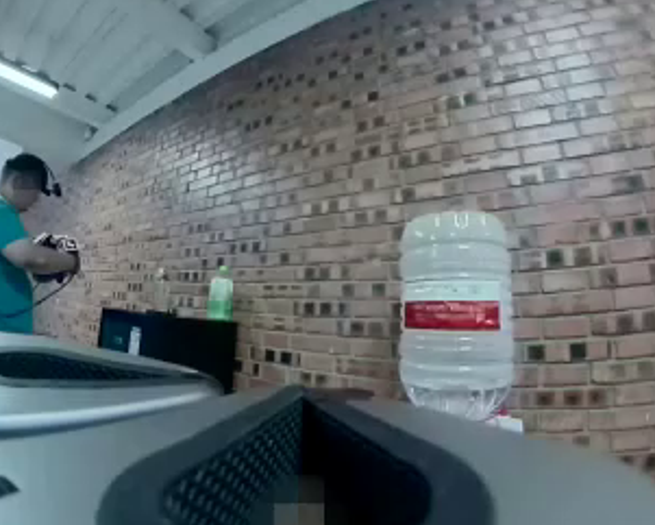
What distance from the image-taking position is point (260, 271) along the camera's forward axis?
1280 millimetres

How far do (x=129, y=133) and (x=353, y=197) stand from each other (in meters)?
2.10

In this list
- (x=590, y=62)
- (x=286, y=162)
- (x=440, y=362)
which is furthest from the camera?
(x=286, y=162)

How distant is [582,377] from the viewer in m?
0.72

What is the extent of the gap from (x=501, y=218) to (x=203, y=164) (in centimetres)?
140.2

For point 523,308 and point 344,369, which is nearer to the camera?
point 523,308

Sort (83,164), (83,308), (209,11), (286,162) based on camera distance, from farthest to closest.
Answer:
(83,164)
(83,308)
(209,11)
(286,162)

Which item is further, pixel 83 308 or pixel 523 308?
pixel 83 308

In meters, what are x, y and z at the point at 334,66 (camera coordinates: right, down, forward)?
(0.037, -0.835, 1.256)

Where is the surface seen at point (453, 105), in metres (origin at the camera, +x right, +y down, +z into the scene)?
(0.426, -0.509, 0.979)

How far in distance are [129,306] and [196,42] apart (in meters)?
1.73

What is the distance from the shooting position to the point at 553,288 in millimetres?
788

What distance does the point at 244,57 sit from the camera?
1.58 meters

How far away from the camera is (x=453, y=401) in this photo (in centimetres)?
61.8

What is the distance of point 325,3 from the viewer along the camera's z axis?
1.34 meters

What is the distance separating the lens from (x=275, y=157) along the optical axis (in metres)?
1.34

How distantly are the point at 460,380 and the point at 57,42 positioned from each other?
3183mm

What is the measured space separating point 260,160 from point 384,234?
68.7 cm

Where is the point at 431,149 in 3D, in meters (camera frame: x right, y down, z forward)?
(0.342, -0.360, 1.001)

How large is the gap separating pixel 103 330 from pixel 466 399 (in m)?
1.20

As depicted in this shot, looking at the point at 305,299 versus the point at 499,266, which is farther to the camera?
the point at 305,299

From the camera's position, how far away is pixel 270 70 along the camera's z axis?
4.772 ft

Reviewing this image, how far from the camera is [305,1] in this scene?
4.663 feet
